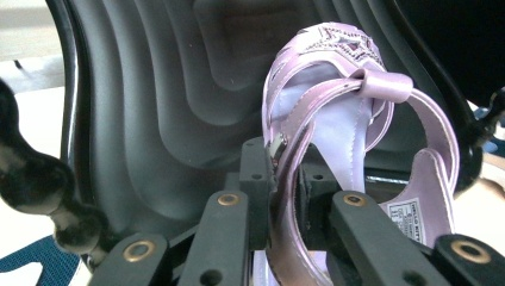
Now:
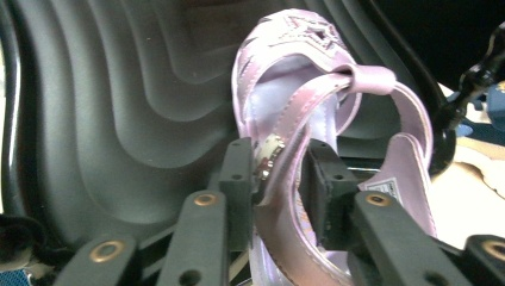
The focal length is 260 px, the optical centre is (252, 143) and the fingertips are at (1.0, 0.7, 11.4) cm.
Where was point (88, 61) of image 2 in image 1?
[136, 64]
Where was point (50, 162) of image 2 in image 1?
[100, 158]
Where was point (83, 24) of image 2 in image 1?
[133, 29]
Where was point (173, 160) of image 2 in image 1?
[209, 161]
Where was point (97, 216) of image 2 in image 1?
[140, 211]
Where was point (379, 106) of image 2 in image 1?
[409, 123]
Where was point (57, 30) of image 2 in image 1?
[110, 35]
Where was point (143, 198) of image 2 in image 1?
[182, 195]
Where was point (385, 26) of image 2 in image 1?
[414, 40]
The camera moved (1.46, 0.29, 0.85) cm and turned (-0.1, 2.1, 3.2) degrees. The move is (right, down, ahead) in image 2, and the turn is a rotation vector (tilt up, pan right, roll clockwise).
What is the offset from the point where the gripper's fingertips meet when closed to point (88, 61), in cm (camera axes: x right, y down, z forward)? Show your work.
Match in image 1: (136, 64)
Lens distortion: small
Without the rotation = (136, 64) rotated by (0.1, -2.1, -3.2) degrees = (120, 69)
Disparity in x = 120 - 88 = 32 px
Pixels from centre = 120 - 252 = -132 px
Depth = (focal length * move right - pixels from centre * move ahead) / disparity = (260 * 1.46 - (-132) * 0.85) / 32 = (379.6 - (-112.2)) / 32 = 491.8 / 32 = 15.4 cm
Right of the camera ≈ -9.9 cm
Down from the camera ≈ -4.9 cm
From the fingertips = (right, down, depth) - fingertips = (-9.9, -4.9, 15.4) - (1.0, 0.7, 11.4) = (-10.9, -5.6, 4.0) cm
Is that point where the fingertips would close? no
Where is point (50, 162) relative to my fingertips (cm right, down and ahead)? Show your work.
Match in image 1: (100, 158)
Lens distortion: small
Without the rotation = (100, 158) rotated by (0.1, -2.1, -3.2) degrees = (88, 167)
Disparity in x = 88 - 50 = 38 px
Pixels from centre = 88 - 252 = -164 px
Depth = (focal length * move right - pixels from centre * move ahead) / disparity = (260 * 1.46 - (-164) * 0.85) / 38 = (379.6 - (-139.4)) / 38 = 519 / 38 = 13.7 cm
Right of the camera ≈ -10.8 cm
Down from the camera ≈ 1.0 cm
From the fingertips = (right, down, depth) - fingertips = (-10.8, 1.0, 13.7) - (1.0, 0.7, 11.4) = (-11.8, 0.3, 2.3) cm
Is that point where the fingertips would close? no
